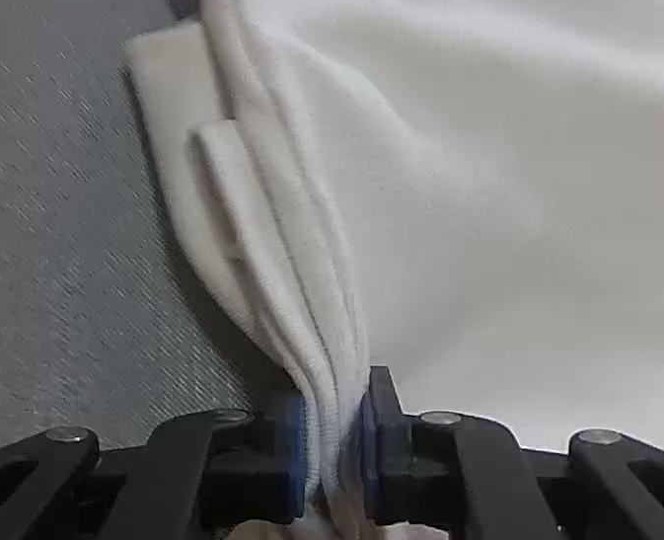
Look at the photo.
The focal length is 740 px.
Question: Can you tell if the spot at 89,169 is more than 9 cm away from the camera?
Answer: yep

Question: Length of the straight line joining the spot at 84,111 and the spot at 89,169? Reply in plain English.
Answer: Looks like 1.8 cm.

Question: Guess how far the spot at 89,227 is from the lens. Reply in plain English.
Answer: It's roughly 18.3 cm from the lens.

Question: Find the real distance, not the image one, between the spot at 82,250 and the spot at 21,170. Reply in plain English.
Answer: Looks like 2.8 cm.

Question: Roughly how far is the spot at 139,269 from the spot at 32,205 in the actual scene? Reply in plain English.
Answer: Looks like 3.3 cm.

